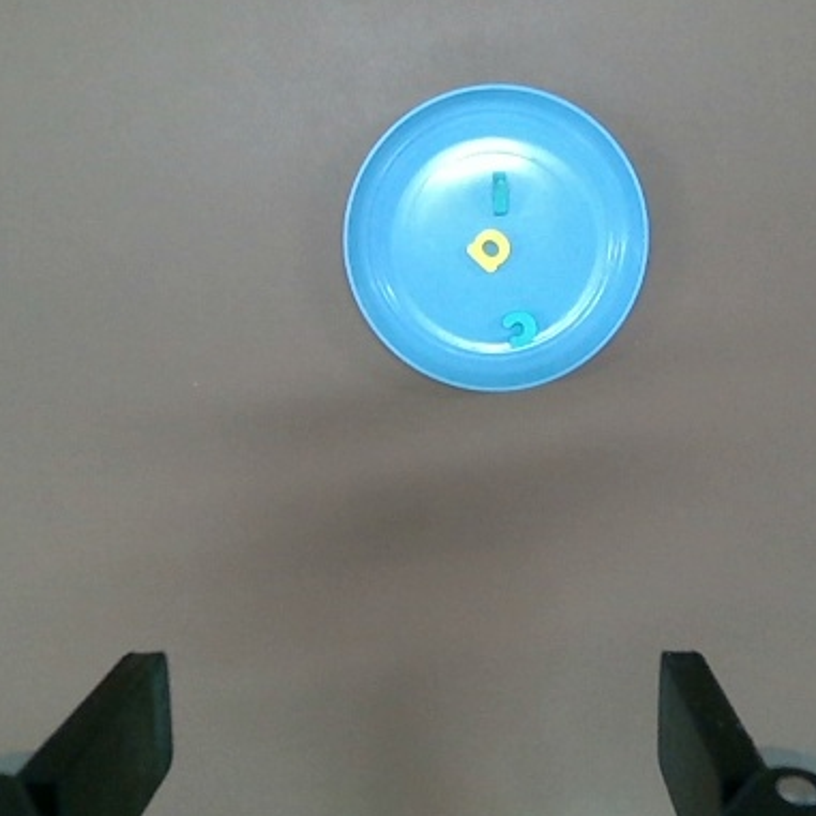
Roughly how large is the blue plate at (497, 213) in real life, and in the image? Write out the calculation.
Physical size ~ 19.6 cm
Edges: (496, 86), (496, 390)
Apparent size = 390 - 86 = 304 px
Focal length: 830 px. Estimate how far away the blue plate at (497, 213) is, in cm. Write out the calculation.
Distance from the camera = focal length * physical size / apparent size = 830 * 19.6 / 304 = 53.5 cm
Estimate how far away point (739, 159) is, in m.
0.558
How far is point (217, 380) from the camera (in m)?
0.565
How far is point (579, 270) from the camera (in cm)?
55.7
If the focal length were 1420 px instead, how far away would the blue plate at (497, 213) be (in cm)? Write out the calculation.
Distance from the camera = focal length * physical size / apparent size = 1420 * 19.6 / 304 = 91.6 cm
